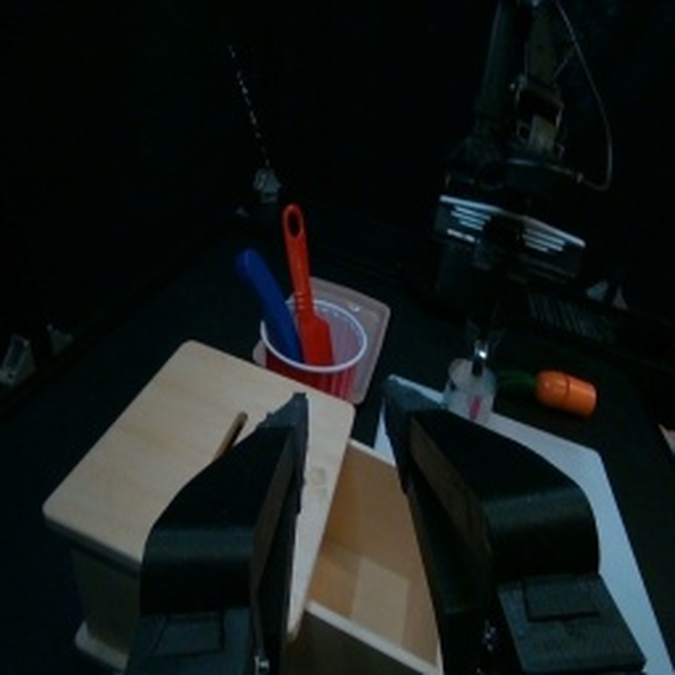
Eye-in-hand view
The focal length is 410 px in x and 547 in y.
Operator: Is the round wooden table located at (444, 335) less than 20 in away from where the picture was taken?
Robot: This photo doesn't show any round wooden table.
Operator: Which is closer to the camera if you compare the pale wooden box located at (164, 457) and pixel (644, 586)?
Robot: The pale wooden box located at (164, 457), by the look of it.
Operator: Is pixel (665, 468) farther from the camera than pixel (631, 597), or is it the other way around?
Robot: It's pixel (665, 468).
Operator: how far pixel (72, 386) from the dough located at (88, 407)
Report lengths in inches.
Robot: The camera can't see the dough from here.
